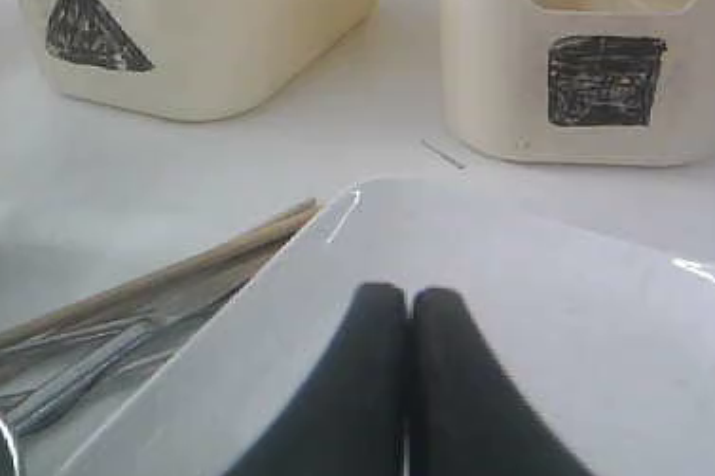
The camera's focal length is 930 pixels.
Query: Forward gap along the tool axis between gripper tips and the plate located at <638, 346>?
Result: Roughly 0.197 m ahead of the tips.
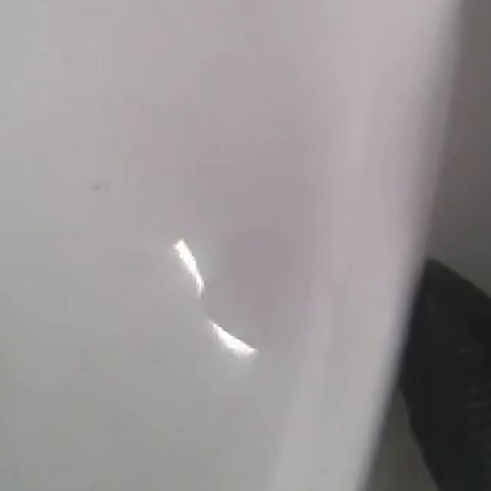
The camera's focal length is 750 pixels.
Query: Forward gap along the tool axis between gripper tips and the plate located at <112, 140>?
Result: Roughly 0.047 m ahead of the tips.
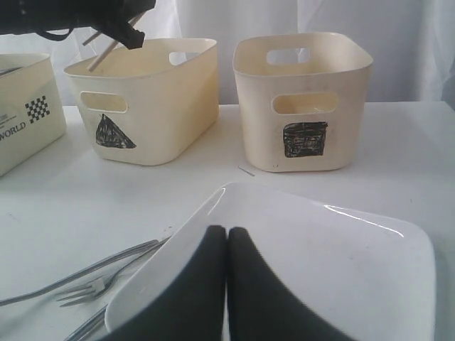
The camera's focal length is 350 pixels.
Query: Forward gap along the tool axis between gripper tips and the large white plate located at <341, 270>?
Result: Roughly 0.176 m ahead of the tips.
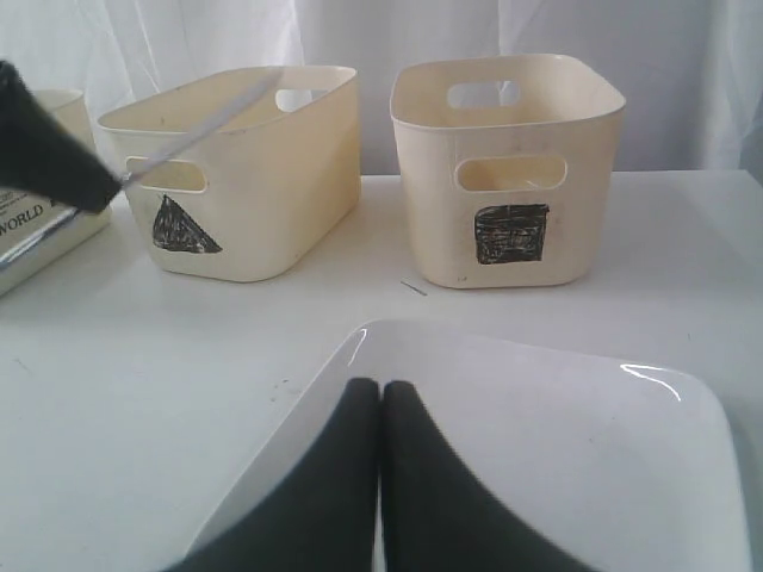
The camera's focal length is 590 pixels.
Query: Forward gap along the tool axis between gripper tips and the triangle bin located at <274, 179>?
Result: Roughly 0.374 m ahead of the tips.
